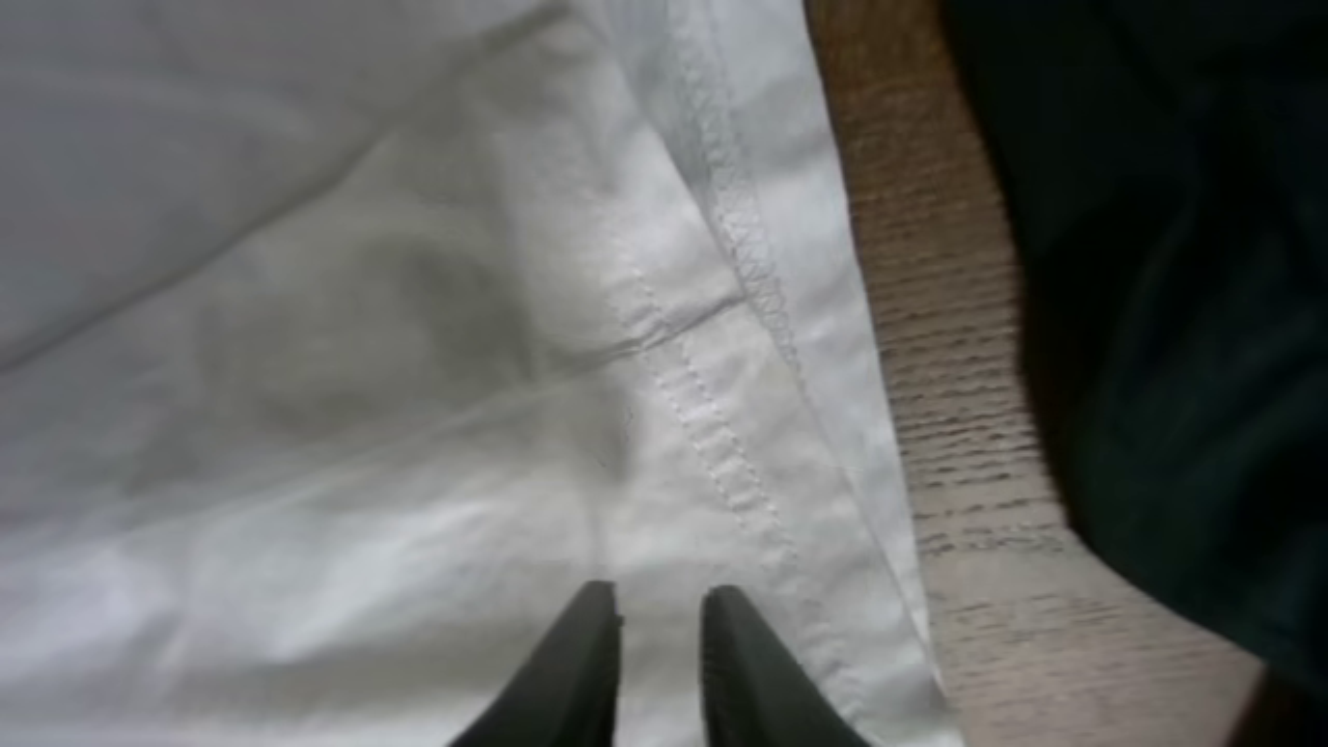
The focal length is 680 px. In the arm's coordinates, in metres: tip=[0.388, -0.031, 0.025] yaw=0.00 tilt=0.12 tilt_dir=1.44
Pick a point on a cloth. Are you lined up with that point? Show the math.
Cloth: at (440, 351)
Where the gripper would land: (655, 503)
Error right in the image ~ -0.037 m
Error up in the image ~ 0.029 m
Image right, in the arm's axes = (cos(yaw), sin(yaw)) = (cos(0.00), sin(0.00)) = (1.000, 0.000)
Image up, in the arm's axes = (-sin(yaw), cos(yaw)) = (0.000, 1.000)
Move = error right * image right + error up * image up = -0.037 * (1.000, 0.000) + 0.029 * (0.000, 1.000) = (-0.037, 0.029) m
Goal = tip + move = (0.388, -0.031) + (-0.037, 0.029) = (0.351, -0.002) m
Length of the move = sqrt((-0.037)**2 + 0.029**2) = 0.047 m
Lined up (within 0.02 m)? 0.047 >= 0.02, so no
